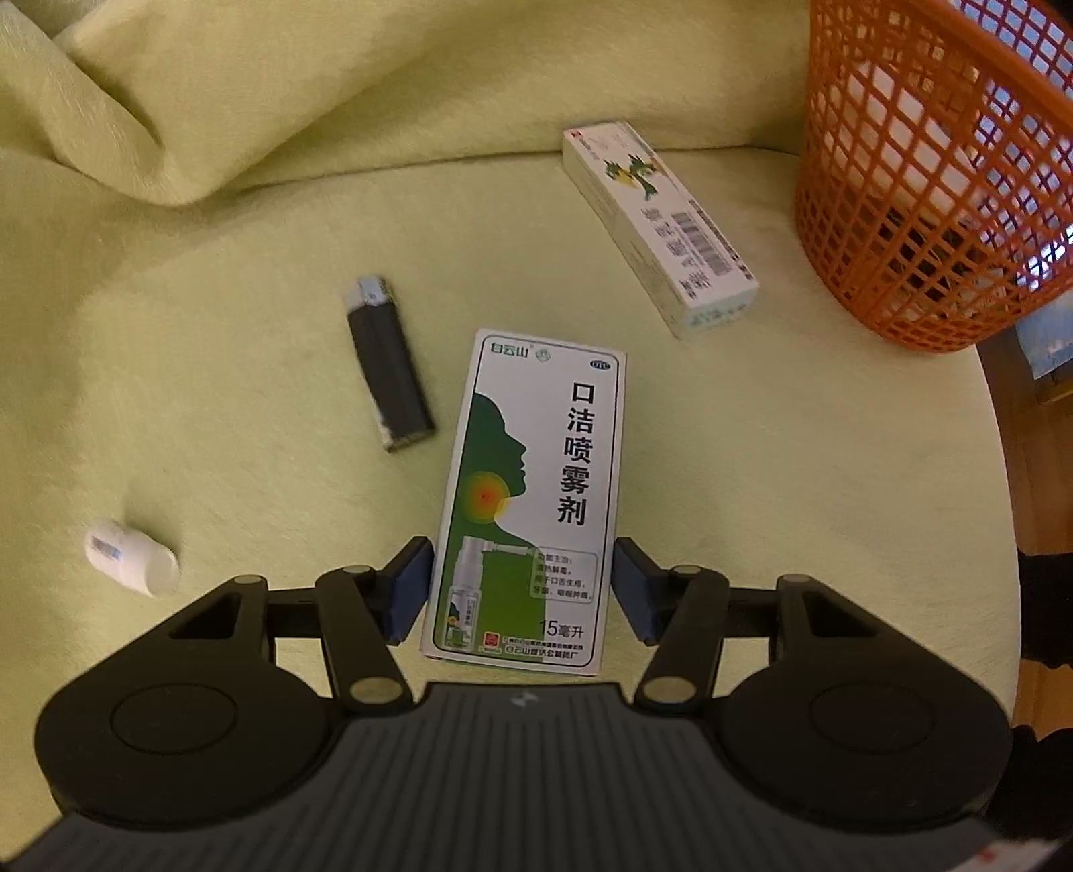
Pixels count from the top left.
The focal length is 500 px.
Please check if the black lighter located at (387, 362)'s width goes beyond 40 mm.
nope
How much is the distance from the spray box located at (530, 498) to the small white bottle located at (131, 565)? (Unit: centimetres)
18.2 cm
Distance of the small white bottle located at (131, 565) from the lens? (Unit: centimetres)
16.0 cm
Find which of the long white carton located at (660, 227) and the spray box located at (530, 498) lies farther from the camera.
the long white carton
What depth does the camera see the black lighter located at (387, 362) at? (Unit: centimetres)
19.9 cm
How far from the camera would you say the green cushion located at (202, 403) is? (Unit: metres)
0.205 m
